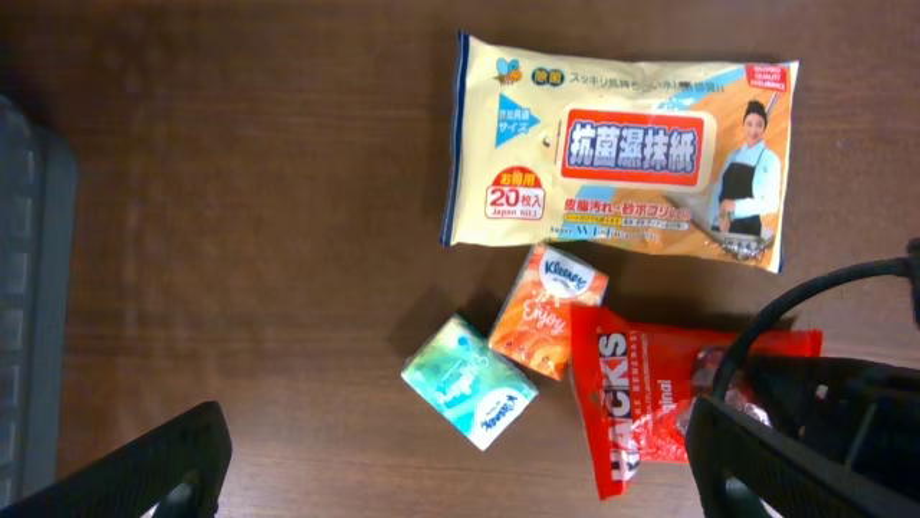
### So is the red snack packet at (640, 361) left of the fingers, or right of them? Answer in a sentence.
Aligning the TCP with the red snack packet at (640, 361) requires a shift to the right.

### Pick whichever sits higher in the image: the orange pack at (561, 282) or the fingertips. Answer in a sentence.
In the image, the orange pack at (561, 282) appears higher than the fingertips.

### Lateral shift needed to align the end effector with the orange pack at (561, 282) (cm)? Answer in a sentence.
To line the gripper up with the orange pack at (561, 282), it needs to move 6.4 centimetres to the right.

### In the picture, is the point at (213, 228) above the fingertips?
Yep.

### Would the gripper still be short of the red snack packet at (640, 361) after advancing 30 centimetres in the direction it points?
nope

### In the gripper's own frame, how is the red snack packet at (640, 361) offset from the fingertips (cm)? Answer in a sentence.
It's 10.7 centimetres to the right, 10.4 centimetres down and 15.1 centimetres forward.

